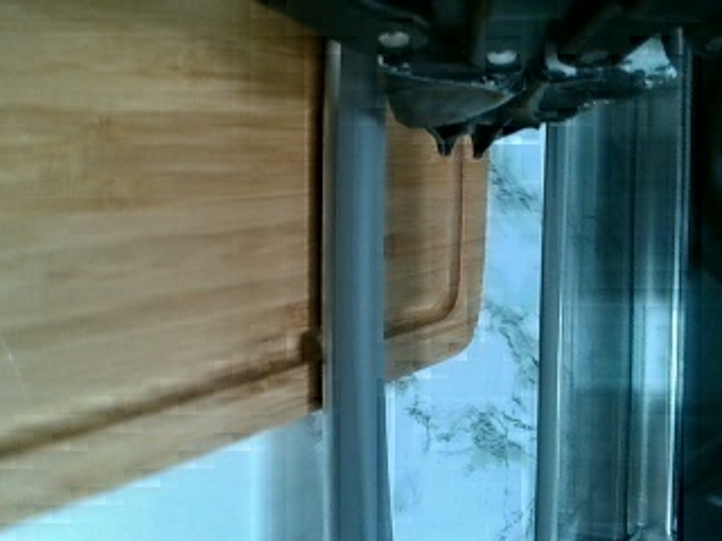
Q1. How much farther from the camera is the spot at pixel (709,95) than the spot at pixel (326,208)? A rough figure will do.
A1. About 125 mm.

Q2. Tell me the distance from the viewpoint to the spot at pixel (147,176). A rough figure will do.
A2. About 156 mm.

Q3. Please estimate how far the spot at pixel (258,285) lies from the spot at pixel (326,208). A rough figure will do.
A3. About 29 mm.

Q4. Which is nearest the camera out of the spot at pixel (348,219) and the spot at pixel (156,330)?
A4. The spot at pixel (156,330).

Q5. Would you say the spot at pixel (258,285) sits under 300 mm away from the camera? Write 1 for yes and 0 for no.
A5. 1

